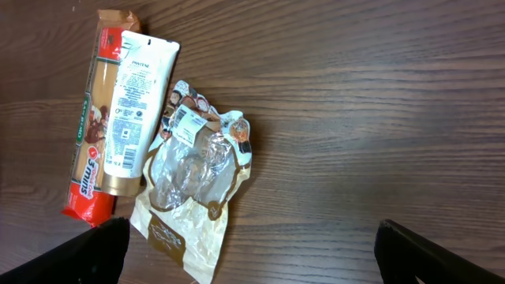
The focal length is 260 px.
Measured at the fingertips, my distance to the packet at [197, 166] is 21.0 centimeters.
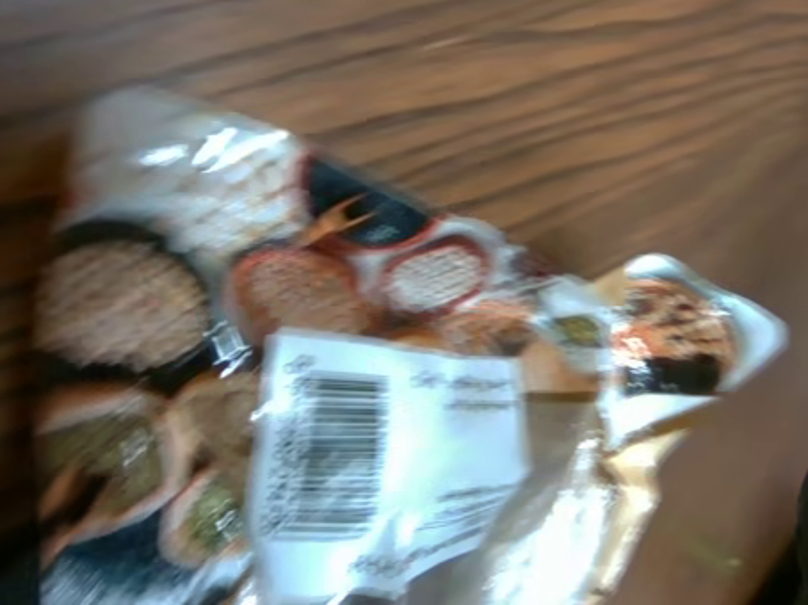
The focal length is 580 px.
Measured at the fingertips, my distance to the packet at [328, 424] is 2.7 centimeters.
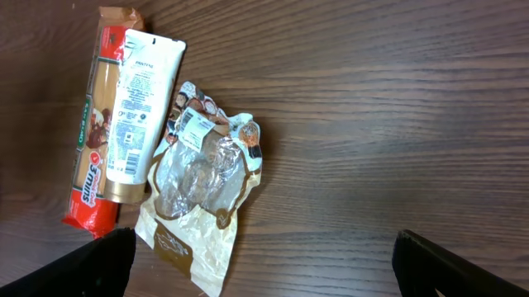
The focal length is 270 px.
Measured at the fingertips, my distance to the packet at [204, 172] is 20.8 centimeters.
